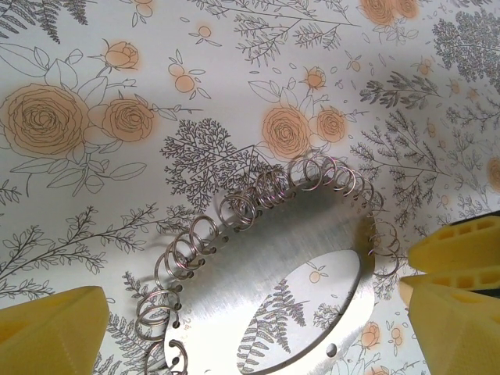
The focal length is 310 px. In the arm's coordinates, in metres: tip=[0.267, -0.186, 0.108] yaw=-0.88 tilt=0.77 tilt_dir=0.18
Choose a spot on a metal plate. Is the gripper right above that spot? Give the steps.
Metal plate: at (322, 222)
Where the gripper would land: (189, 276)
Offset right in the image ≈ 0.095 m
Offset up in the image ≈ 0.035 m
Image right, in the arm's axes = (cos(yaw), sin(yaw)) = (cos(-0.88), sin(-0.88)) = (0.637, -0.771)
Image up, in the arm's axes = (-sin(yaw), cos(yaw)) = (0.771, 0.637)
Move = offset right × image right + offset up × image up = 0.095 × (0.637, -0.771) + 0.035 × (0.771, 0.637) = (0.087, -0.051) m
Goal = tip + move = (0.267, -0.186) + (0.087, -0.051) = (0.354, -0.237) m
Distance to move = √(0.087² + (-0.051)²) = 0.101 m
Lined up (within 0.02 m)? 0.101 ≥ 0.02, so no
